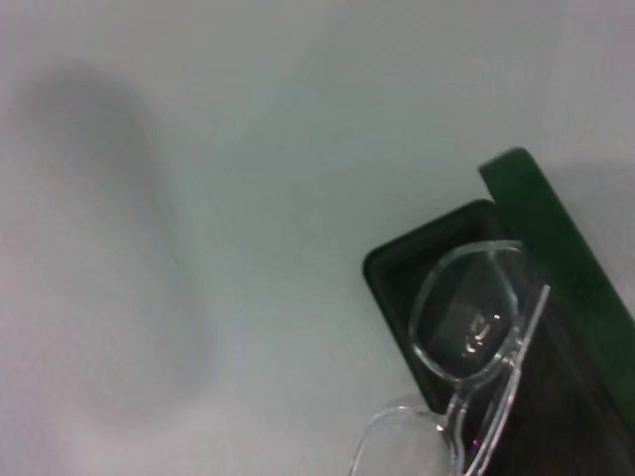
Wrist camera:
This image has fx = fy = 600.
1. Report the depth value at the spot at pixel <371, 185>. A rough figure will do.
~28 cm
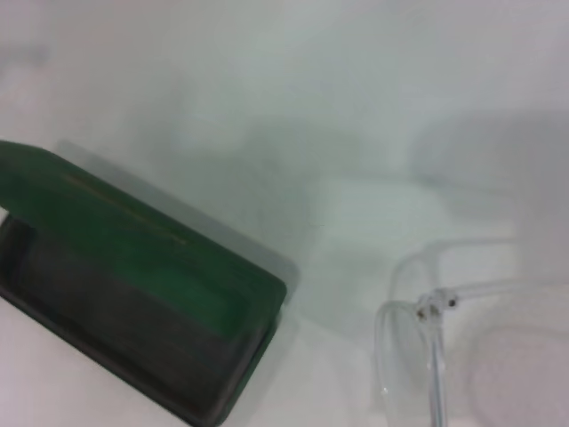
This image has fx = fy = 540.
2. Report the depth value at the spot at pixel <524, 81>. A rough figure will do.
~28 cm
